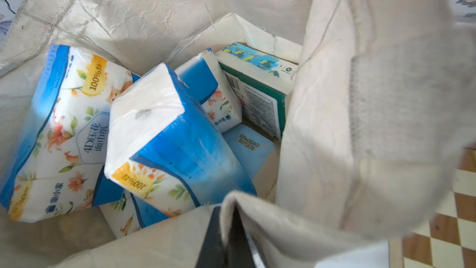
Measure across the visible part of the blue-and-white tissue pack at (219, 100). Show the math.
Physical size ≈ 9.1 cm
Endpoints: (192, 58), (235, 125)
Size in pixels = sqrt((235 - 192)^2 + (125 - 58)^2) = 80 px
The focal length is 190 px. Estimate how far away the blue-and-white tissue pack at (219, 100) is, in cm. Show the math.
Distance from the camera = focal length * physical size / size in pixels = 190 * 9.1 / 80 = 21.6 cm
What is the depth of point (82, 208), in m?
0.190
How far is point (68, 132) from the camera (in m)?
0.162
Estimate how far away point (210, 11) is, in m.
0.228
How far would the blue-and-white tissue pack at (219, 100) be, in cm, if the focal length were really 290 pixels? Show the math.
Distance from the camera = focal length * physical size / size in pixels = 290 * 9.1 / 80 = 33.0 cm
